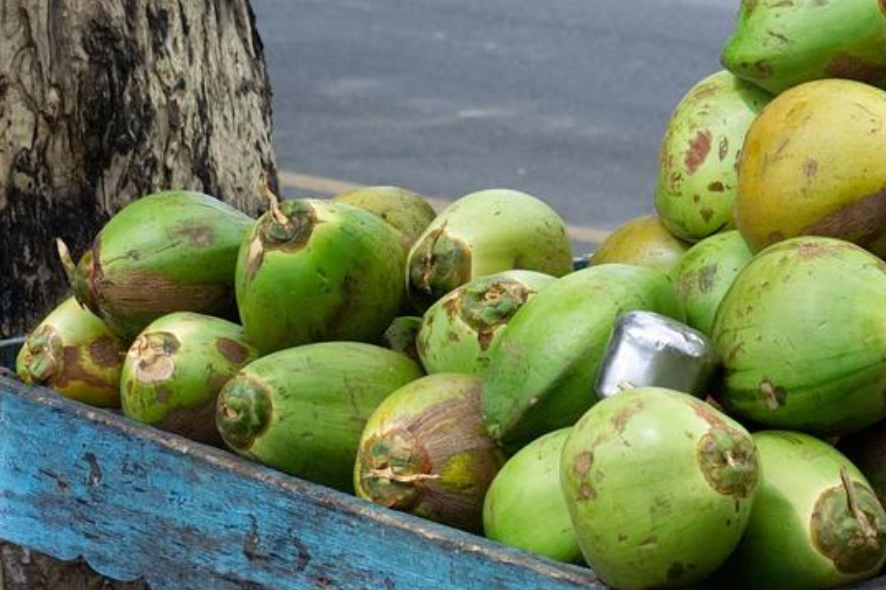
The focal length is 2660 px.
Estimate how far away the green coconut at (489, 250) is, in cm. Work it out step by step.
Edge pixels: (406, 268), (567, 229)
Actual size: about 20.3 cm
Size in the image = sqrt((567 - 406)^2 + (268 - 229)^2) = 166 px
Distance = focal length * actual size / size in the image = 2660 * 20.3 / 166 = 325.3 cm
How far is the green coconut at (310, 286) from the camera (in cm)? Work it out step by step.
Edge pixels: (235, 276), (405, 276)
Actual size: about 19.9 cm
Size in the image = 405 - 235 = 170 px
Distance = focal length * actual size / size in the image = 2660 * 19.9 / 170 = 311.4 cm
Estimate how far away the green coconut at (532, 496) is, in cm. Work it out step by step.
Edge pixels: (563, 429), (563, 563)
Actual size: about 13.9 cm
Size in the image = 563 - 429 = 134 px
Distance = focal length * actual size / size in the image = 2660 * 13.9 / 134 = 275.9 cm
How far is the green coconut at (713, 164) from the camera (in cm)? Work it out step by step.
Edge pixels: (726, 71), (682, 241)
Actual size: about 21.3 cm
Size in the image = sqrt((726 - 682)^2 + (241 - 71)^2) = 176 px
Distance = focal length * actual size / size in the image = 2660 * 21.3 / 176 = 321.9 cm
